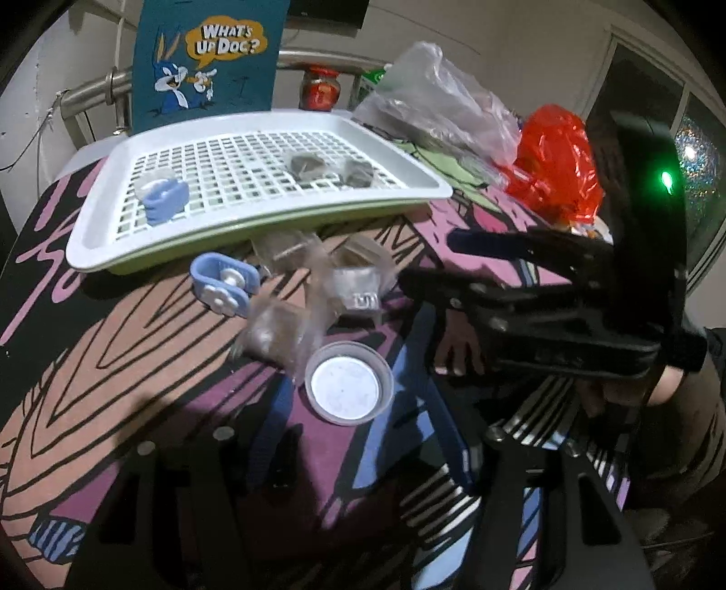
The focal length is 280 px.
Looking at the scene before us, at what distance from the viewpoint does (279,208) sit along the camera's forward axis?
15.3 centimetres

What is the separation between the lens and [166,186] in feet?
0.517

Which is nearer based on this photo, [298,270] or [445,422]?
[445,422]

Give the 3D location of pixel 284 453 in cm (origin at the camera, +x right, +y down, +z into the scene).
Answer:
(-3.3, 6.4, 10.6)

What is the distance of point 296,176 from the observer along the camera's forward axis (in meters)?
0.229

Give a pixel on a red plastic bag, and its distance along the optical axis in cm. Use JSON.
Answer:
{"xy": [554, 163], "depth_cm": 33.1}

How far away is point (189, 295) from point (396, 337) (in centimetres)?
12.6

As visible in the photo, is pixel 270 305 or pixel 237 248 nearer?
pixel 270 305

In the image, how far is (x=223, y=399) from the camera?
11.5 centimetres

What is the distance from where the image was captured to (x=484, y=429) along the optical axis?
0.078 metres

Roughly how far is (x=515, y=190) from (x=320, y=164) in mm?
350

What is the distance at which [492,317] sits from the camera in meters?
0.101

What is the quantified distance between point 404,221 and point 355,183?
5.7cm

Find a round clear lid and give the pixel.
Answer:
[348, 381]

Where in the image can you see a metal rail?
(86,90)

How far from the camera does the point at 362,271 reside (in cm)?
15.1

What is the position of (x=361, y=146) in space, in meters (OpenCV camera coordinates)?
(0.002, -0.205, 0.316)

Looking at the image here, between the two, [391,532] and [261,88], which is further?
[261,88]

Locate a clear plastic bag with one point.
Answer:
(435,105)

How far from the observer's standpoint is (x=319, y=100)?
0.467m

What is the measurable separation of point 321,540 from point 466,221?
0.997 feet
